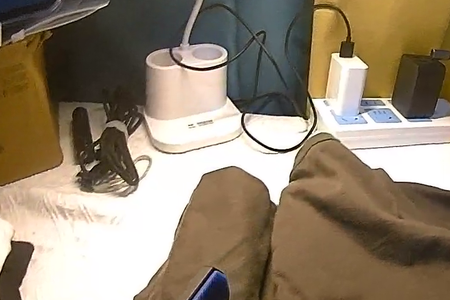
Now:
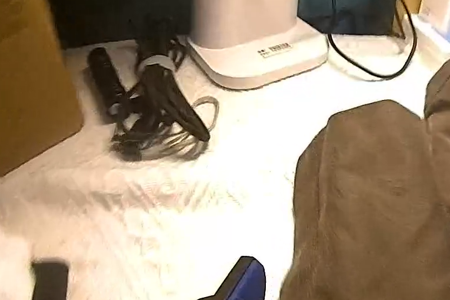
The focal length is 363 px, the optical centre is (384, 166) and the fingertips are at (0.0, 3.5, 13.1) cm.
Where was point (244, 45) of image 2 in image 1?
[179, 119]
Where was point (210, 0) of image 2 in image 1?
[156, 84]
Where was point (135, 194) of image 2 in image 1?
[82, 211]
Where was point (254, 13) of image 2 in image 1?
[186, 95]
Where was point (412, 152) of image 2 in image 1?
[239, 203]
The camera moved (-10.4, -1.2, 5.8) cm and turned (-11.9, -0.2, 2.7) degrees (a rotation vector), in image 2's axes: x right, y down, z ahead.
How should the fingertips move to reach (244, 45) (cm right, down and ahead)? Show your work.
In image 1: (179, 119)
Lens distortion: too large to triangulate
Depth ≈ 25.2 cm
Right of the camera ≈ -10.7 cm
Down from the camera ≈ -9.3 cm
From the fingertips = (right, down, depth) - fingertips = (-10.7, -9.3, 25.2) - (0.0, 3.5, 13.1) = (-10.7, -12.8, 12.1) cm
Would closing now pinch that exact spot? no
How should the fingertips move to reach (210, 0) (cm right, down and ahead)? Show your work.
In image 1: (156, 84)
Lens distortion: too large to triangulate
Depth ≈ 21.8 cm
Right of the camera ≈ -12.5 cm
Down from the camera ≈ -11.9 cm
From the fingertips = (right, down, depth) - fingertips = (-12.5, -11.9, 21.8) - (0.0, 3.5, 13.1) = (-12.5, -15.4, 8.7) cm
Would closing now pinch that exact spot? no
